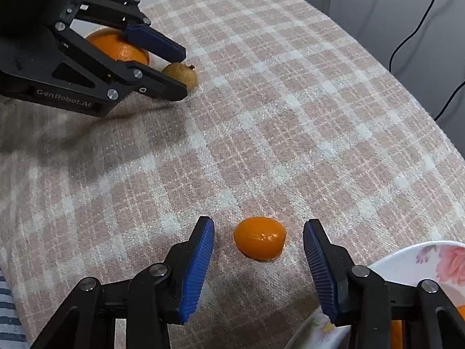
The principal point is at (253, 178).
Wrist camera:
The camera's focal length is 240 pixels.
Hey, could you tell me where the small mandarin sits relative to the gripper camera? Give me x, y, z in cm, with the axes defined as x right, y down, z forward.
[0.2, 3.9, 12.3]

